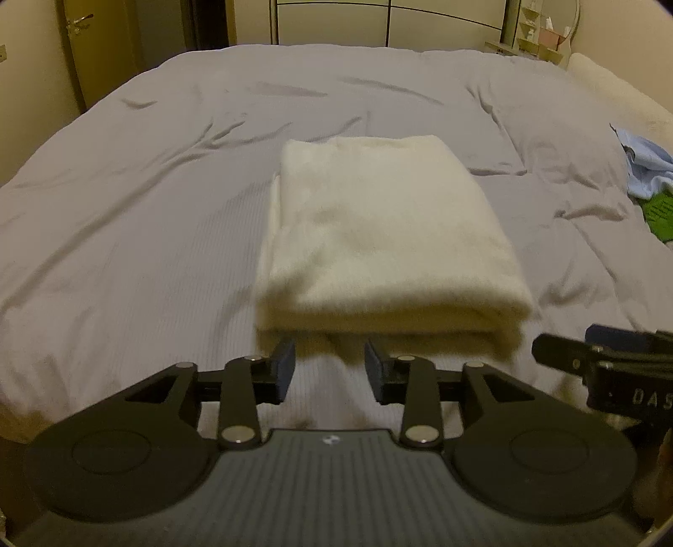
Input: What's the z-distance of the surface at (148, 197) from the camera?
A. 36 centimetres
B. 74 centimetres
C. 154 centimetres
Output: A. 36 centimetres
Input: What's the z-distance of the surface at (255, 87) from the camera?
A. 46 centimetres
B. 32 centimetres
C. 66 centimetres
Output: C. 66 centimetres
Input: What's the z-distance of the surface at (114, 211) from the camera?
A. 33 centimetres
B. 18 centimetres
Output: A. 33 centimetres
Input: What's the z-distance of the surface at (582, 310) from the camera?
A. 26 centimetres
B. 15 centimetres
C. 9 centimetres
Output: A. 26 centimetres
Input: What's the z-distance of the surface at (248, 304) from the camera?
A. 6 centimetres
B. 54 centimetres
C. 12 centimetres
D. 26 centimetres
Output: D. 26 centimetres
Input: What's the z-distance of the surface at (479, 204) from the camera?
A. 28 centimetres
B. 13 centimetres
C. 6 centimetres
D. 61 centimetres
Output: A. 28 centimetres
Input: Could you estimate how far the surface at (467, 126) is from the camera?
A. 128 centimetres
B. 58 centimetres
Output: B. 58 centimetres
